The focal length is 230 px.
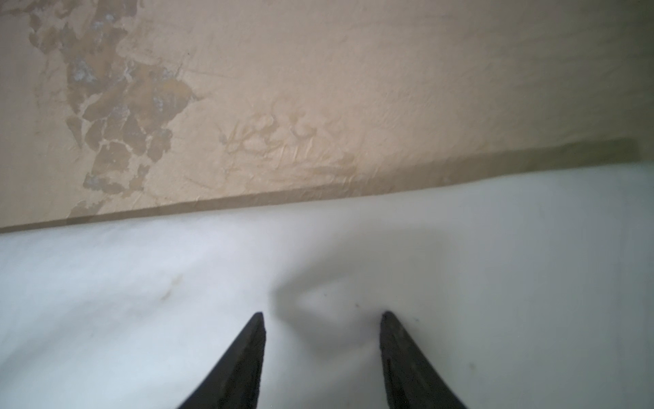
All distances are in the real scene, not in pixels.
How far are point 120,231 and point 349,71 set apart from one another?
0.15 m

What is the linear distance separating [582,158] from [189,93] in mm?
185

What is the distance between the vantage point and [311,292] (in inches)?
4.01

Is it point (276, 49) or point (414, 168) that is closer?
point (414, 168)

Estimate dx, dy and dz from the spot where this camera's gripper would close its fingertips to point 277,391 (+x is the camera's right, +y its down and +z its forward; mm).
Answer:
(-19, 26, 5)

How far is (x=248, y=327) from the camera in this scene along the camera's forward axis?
0.09 metres

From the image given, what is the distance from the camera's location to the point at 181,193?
12.7cm

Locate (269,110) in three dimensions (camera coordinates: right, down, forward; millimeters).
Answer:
(-28, -44, 119)

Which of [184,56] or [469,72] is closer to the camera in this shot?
[469,72]

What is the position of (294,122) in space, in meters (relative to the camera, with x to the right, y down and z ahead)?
(-0.015, -0.037, 0.115)

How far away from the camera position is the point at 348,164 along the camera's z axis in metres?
0.11

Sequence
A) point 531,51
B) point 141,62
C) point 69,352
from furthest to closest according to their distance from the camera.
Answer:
1. point 141,62
2. point 69,352
3. point 531,51

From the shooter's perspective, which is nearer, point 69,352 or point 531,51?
point 531,51

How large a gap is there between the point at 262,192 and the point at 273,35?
0.258ft

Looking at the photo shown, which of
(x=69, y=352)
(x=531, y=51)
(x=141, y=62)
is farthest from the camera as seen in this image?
(x=141, y=62)

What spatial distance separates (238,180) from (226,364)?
77 millimetres

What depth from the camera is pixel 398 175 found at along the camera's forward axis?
0.334 ft

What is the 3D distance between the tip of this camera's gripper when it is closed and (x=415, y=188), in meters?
0.07

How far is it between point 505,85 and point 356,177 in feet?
0.23

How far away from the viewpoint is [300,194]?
0.365 feet

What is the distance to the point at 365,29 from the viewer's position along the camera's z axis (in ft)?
0.36

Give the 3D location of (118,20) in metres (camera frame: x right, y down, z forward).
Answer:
(-0.133, -0.110, 0.149)

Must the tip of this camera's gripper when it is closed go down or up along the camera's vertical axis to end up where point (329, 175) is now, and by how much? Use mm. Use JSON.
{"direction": "up", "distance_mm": 62}

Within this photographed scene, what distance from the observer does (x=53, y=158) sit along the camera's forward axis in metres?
0.15

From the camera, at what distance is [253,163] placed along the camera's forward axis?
0.12m

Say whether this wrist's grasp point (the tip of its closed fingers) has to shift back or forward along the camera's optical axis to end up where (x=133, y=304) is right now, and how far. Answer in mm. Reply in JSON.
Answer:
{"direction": "forward", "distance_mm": 20}

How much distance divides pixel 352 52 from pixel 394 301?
0.357ft
